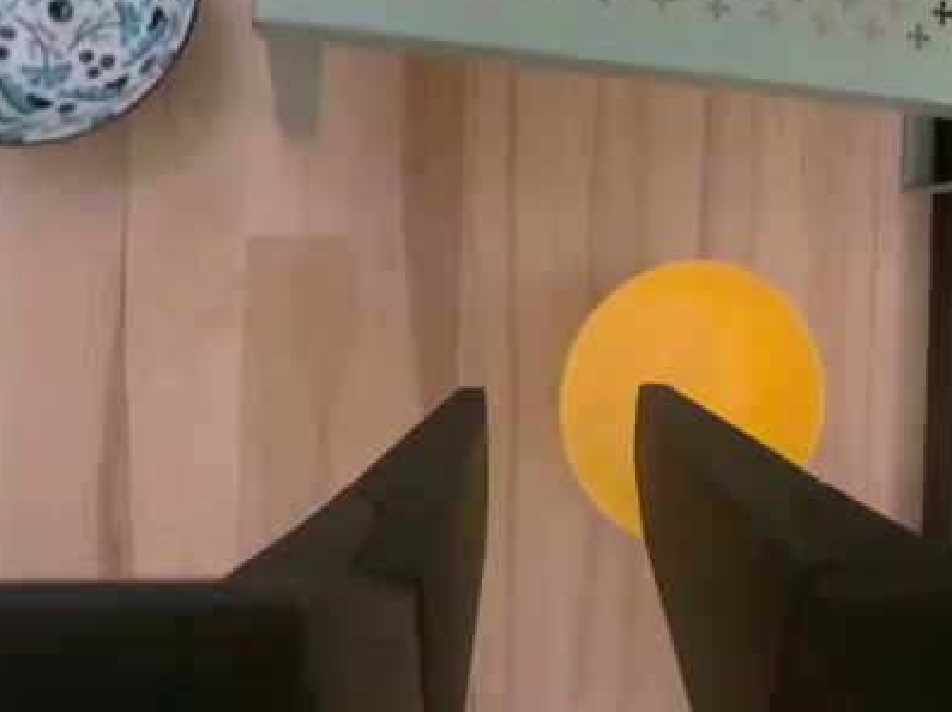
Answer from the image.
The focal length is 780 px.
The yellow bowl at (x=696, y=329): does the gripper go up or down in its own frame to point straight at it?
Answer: down
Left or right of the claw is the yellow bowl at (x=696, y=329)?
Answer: right
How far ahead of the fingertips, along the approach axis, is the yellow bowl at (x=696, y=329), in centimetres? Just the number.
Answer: 24.3
